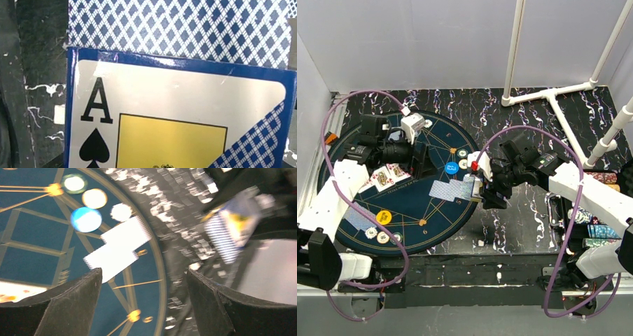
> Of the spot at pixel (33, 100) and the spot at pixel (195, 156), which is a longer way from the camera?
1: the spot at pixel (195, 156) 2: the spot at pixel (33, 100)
2
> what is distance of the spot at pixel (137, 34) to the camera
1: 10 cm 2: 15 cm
1
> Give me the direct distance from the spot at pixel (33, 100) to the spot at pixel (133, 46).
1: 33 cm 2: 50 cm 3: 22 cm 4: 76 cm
3
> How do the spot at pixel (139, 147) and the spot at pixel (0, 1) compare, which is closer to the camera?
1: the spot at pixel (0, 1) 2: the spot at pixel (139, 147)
2
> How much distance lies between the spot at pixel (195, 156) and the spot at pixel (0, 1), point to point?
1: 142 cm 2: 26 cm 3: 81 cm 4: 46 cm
2
